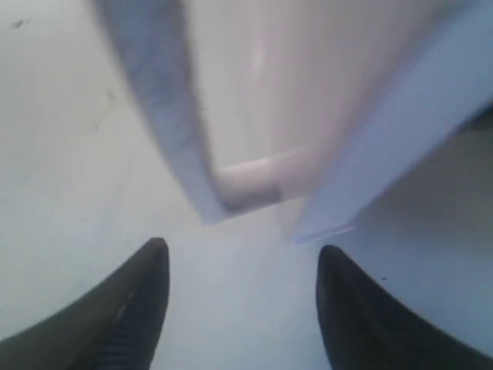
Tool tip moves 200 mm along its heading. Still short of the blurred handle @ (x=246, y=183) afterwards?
no
